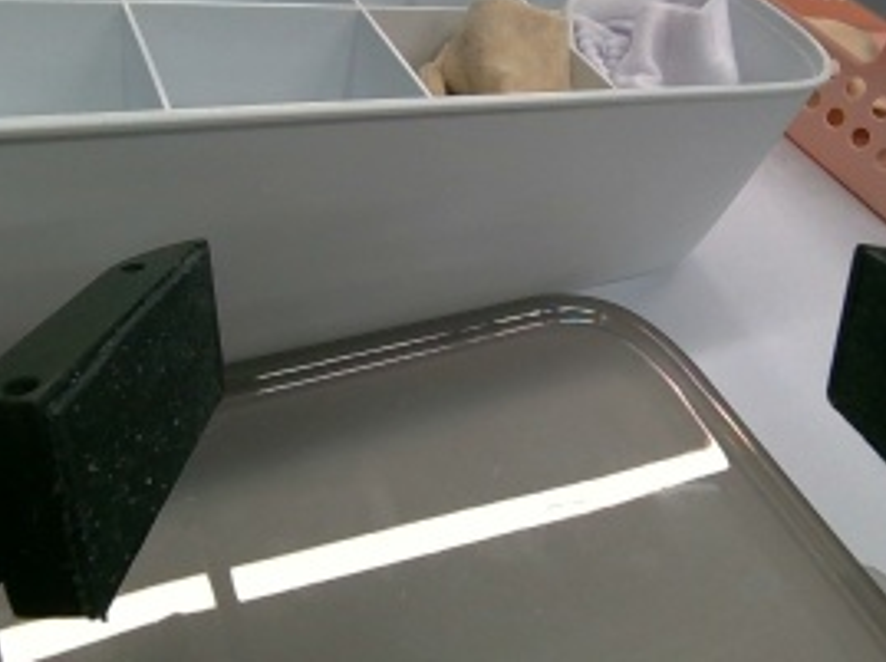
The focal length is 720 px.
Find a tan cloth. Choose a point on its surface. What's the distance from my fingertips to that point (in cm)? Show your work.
Where the fingertips would meet: pixel (514, 314), depth: about 11.4 cm
Tan cloth: pixel (505, 57), depth: about 20.3 cm
Ahead = object depth - fingertip depth = 20.3 - 11.4 = 8.9 cm
Right of the fingertips: about 0.5 cm
Down from the fingertips: about -6.7 cm
Straight-line distance = sqrt(ahead^2 + right^2 + down^2) = sqrt(8.9^2 + 0.5^2 + (-6.7)^2) = 11.2 cm
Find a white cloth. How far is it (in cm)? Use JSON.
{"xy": [650, 21], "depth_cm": 22.5}
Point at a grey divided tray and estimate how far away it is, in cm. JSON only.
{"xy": [87, 60], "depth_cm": 17.4}
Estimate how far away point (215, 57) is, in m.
0.189
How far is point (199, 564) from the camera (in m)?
0.136
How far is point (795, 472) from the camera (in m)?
0.196
